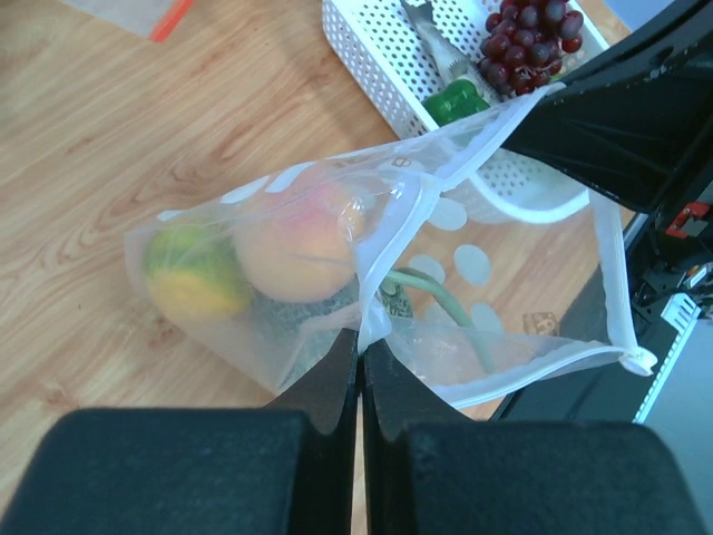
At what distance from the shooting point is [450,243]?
1.468ft

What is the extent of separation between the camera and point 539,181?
1.598 feet

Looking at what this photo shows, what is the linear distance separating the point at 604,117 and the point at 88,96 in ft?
1.365

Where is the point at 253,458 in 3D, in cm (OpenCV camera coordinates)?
(-0.8, 1.3, 3.1)

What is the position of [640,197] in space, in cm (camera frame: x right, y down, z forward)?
(11.8, -3.1, 18.4)

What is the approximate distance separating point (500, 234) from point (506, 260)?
28 millimetres

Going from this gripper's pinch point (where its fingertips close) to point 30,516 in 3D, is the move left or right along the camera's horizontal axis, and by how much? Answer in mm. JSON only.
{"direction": "left", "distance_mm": 21}

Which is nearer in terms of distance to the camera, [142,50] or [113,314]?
[113,314]

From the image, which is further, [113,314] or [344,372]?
[113,314]

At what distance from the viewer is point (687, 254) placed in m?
0.474

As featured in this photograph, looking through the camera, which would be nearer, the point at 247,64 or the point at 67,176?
the point at 67,176

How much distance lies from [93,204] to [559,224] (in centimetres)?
46.8

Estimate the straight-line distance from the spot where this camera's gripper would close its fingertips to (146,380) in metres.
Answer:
0.274

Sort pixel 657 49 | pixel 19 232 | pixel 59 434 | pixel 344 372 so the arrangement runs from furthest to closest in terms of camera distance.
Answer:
pixel 19 232 > pixel 657 49 > pixel 344 372 > pixel 59 434

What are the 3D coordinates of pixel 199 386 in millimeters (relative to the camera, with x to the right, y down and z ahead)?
(-136, 95, 358)

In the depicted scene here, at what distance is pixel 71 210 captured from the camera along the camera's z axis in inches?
14.26

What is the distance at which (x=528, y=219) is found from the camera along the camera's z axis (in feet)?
1.230

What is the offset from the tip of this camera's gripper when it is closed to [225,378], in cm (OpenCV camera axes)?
(-11.5, 7.0, 21.5)

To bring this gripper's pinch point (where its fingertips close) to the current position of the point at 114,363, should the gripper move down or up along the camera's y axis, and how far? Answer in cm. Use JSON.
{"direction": "down", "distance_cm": 5.4}

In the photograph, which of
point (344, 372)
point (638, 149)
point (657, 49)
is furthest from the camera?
point (638, 149)

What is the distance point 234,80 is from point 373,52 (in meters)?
0.148

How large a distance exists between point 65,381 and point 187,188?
7.29 inches

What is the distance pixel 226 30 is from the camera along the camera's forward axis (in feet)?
1.429

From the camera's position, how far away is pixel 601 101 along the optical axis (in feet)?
0.547

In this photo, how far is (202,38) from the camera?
1.400 ft

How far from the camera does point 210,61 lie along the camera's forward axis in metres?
0.424

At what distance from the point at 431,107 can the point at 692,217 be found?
0.252m
